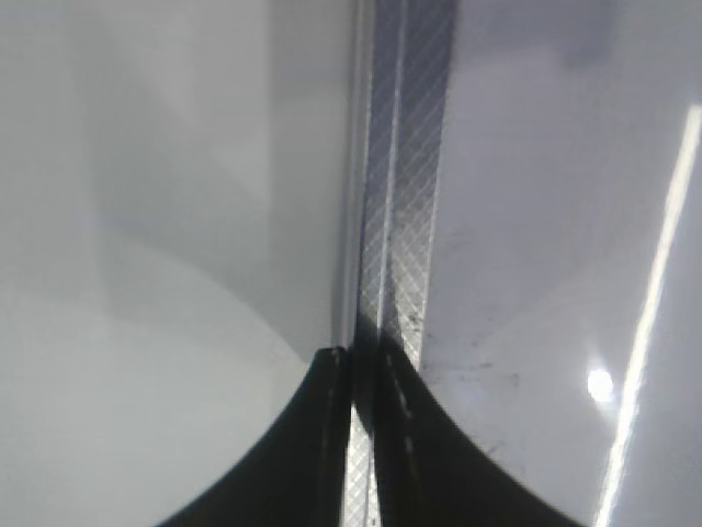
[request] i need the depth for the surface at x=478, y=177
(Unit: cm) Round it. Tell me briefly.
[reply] The surface at x=478, y=177 sits about 13 cm away.
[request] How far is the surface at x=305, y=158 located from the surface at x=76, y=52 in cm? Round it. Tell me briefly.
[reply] Straight line: 5 cm.
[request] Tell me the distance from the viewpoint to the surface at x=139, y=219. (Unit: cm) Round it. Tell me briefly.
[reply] About 12 cm.
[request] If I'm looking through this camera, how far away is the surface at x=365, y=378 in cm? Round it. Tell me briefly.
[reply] I'd say 12 cm.
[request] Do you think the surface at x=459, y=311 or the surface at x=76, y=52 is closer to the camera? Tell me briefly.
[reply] Closer: the surface at x=76, y=52
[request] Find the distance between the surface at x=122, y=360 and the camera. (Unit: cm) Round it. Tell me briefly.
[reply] 13 cm.
